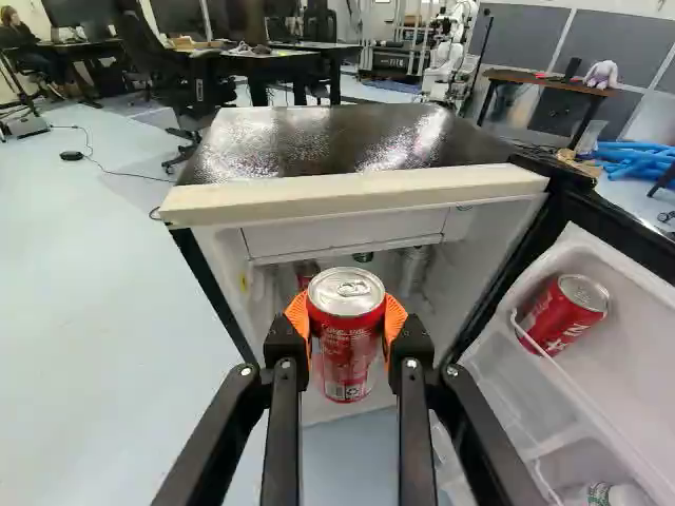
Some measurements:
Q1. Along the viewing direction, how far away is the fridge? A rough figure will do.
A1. 0.27 m

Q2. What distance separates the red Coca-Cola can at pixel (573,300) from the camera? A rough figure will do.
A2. 0.26 m

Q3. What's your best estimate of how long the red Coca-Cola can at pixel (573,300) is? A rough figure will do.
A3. 0.09 m

